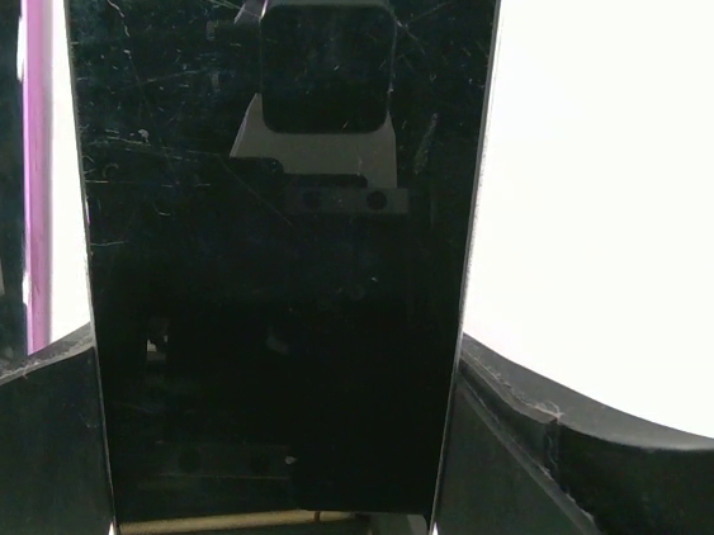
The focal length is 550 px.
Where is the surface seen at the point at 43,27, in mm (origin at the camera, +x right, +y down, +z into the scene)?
(-81, -63, 131)

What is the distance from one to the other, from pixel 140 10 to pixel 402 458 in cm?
9.1

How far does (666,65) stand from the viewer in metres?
0.144

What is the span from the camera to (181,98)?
8.3 centimetres

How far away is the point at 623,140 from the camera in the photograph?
14.7 cm

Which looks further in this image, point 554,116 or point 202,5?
point 554,116

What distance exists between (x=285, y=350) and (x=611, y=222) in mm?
99

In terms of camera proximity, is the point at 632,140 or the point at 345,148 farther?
the point at 632,140

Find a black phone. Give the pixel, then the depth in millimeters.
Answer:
[272,211], 91 millimeters

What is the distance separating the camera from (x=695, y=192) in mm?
151

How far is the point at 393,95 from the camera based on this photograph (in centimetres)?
8.7

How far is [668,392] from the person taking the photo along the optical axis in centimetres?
16.3

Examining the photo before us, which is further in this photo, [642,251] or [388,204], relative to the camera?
[642,251]

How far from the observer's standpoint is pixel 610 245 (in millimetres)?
154

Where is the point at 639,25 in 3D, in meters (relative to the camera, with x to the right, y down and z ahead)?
(0.068, -0.059, 0.141)

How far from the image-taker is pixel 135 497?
0.343 feet

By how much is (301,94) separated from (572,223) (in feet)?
0.308
